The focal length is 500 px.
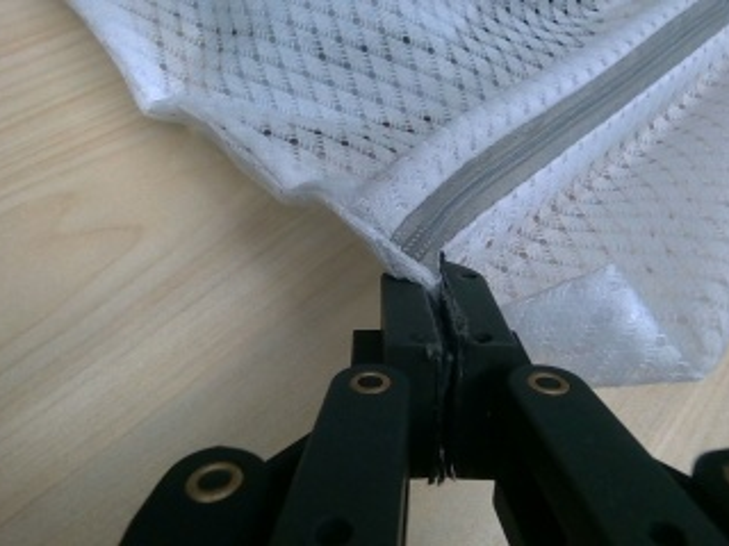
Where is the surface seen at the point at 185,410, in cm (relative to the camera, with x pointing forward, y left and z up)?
(13.0, 4.6, -3.6)

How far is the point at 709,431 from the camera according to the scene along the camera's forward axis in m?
0.146

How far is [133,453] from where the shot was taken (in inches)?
4.92

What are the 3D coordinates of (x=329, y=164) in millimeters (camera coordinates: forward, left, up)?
(153, 11, 33)

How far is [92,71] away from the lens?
0.554 ft

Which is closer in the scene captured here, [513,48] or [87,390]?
[87,390]

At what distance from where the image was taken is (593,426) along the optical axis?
6.1 cm

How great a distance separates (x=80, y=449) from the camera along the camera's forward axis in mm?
124

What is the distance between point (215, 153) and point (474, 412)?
12.3 cm

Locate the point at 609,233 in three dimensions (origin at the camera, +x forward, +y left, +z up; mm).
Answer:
(163, -82, 13)

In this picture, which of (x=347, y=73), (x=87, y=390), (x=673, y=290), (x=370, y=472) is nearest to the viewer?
(x=370, y=472)

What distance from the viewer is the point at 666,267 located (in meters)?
0.157

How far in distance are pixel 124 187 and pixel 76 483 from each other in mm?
83

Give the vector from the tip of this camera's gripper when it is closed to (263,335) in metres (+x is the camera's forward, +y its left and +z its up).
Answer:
(0.028, 0.043, -0.010)

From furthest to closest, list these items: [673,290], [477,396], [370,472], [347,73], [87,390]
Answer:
[347,73], [673,290], [87,390], [477,396], [370,472]

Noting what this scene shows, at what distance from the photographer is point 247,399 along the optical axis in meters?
0.134

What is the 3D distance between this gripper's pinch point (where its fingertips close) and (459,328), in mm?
29

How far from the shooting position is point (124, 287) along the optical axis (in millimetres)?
141

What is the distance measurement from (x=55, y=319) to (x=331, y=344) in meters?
0.074

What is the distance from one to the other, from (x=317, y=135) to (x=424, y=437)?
112 millimetres

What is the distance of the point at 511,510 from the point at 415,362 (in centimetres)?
2.5

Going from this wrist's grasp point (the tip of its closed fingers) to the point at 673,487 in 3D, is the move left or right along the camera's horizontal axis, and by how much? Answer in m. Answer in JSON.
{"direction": "right", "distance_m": 0.018}

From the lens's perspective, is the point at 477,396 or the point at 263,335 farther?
the point at 263,335

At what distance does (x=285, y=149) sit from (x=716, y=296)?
0.476 feet

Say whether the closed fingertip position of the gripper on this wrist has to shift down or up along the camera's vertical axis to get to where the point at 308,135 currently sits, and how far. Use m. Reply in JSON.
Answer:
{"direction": "up", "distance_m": 0.052}

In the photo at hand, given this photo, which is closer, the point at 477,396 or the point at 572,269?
the point at 477,396

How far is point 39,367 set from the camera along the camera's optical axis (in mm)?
130
